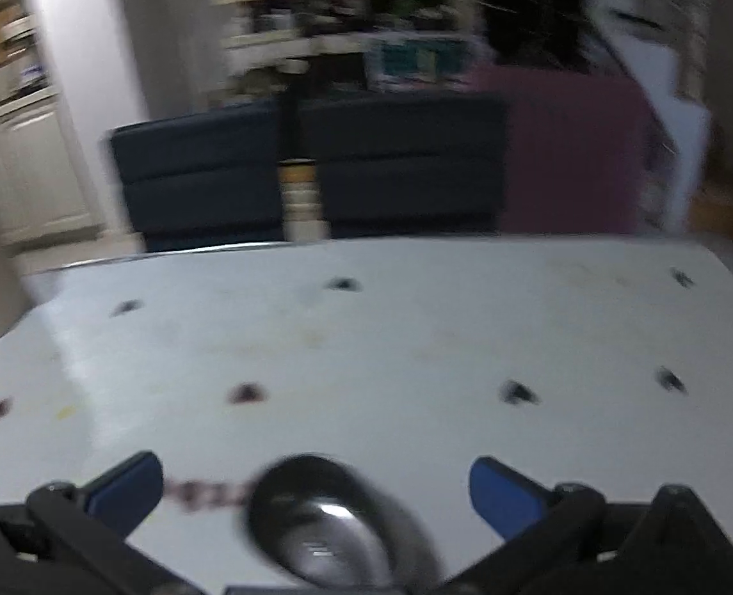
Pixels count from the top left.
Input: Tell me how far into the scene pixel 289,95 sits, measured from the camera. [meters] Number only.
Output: 2.00
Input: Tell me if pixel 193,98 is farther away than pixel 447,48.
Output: yes
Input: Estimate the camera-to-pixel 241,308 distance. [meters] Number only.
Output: 0.50
